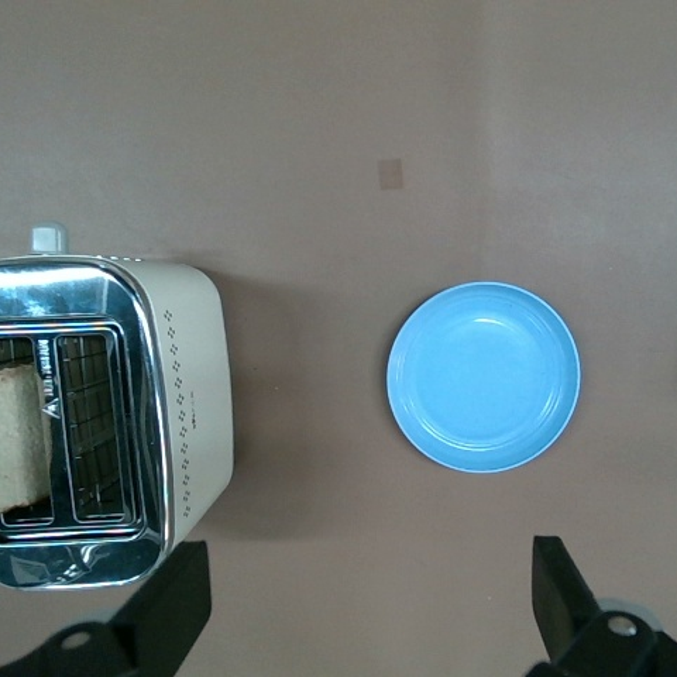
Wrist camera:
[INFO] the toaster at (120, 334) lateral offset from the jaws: left: 8 inches
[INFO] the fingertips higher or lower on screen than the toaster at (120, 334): lower
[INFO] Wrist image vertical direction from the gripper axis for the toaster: up
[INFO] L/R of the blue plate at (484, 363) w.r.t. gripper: right
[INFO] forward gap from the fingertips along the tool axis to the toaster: 9 inches
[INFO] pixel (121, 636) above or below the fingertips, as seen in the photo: below
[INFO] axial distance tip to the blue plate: 16 inches
